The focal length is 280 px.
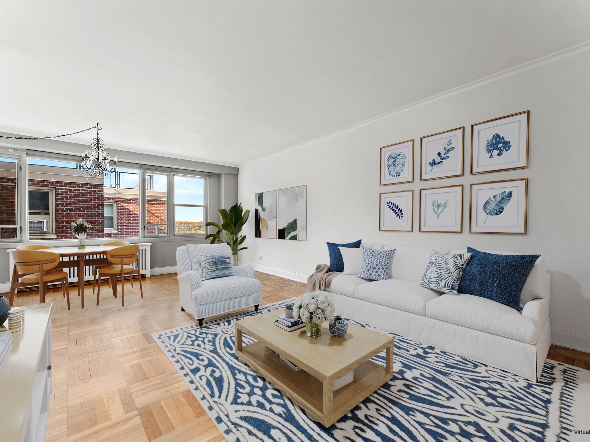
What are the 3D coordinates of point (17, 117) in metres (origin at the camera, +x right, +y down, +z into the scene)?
(-3.89, -1.45, 4.00)

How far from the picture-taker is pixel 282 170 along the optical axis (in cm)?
579

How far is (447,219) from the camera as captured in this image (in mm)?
3306

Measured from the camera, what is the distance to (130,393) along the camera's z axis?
1955 millimetres

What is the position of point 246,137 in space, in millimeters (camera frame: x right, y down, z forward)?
(-838, -1459, 4936)

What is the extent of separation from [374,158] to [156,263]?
5026 mm

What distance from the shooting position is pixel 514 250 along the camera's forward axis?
2826 millimetres

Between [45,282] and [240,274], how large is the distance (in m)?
2.53

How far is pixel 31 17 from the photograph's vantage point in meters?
2.08

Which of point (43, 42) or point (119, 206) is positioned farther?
point (119, 206)

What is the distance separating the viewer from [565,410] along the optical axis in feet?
5.64

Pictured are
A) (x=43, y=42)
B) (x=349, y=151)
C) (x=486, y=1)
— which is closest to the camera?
(x=486, y=1)

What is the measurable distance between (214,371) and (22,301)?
3.91 meters

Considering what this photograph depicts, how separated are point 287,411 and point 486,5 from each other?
118 inches

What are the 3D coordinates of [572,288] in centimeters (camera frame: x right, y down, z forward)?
(249, 61, 251)

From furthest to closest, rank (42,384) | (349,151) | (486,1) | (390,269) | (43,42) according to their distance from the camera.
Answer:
(349,151) > (390,269) > (43,42) > (486,1) > (42,384)

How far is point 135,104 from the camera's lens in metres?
3.55

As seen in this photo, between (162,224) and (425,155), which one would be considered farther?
(162,224)

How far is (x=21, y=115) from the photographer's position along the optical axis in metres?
3.92

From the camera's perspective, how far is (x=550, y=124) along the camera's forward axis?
262 cm

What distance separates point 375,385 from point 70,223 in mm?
6020

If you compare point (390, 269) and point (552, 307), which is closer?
point (552, 307)

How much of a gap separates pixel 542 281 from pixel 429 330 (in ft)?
3.30
